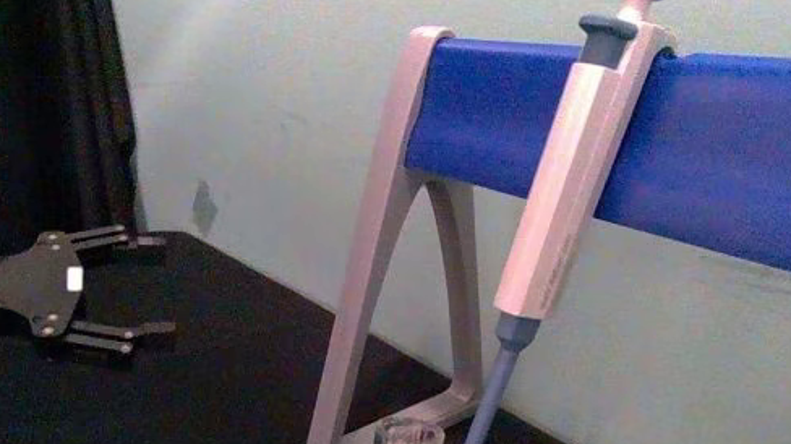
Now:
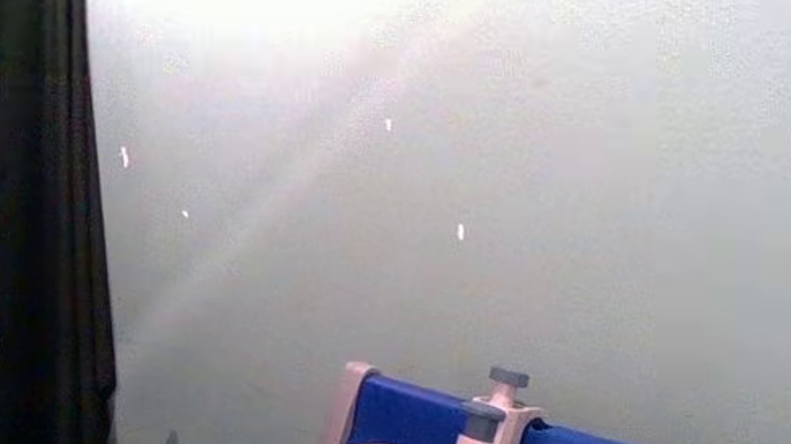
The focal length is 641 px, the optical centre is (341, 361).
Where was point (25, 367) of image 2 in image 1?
[35, 117]
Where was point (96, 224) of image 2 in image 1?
out of view
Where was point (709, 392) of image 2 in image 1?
out of view
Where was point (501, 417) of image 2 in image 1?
[631, 33]
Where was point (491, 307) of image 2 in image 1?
out of view
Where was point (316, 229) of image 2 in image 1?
out of view
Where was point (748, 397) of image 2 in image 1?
out of view
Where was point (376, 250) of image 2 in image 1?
out of view
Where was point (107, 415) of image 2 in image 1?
[130, 173]
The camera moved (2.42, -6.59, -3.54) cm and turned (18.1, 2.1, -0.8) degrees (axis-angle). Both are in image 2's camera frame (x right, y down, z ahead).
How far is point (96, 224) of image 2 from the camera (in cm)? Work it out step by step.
Same point in image 1: out of view, so can't triangulate
Depth by eye ≈ 98.2 cm
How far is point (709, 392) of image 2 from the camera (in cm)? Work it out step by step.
Same point in image 1: out of view, so can't triangulate
Depth by eye ≈ 35.2 cm
